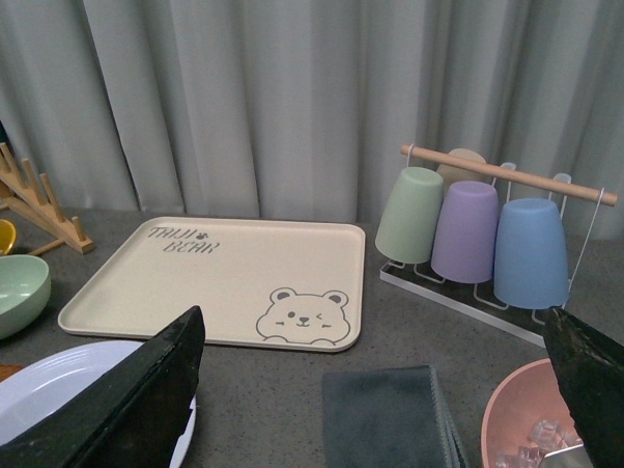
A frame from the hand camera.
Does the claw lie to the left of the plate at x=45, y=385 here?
No.
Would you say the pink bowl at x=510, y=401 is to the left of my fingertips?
No.
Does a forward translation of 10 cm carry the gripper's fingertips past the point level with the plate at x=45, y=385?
No.
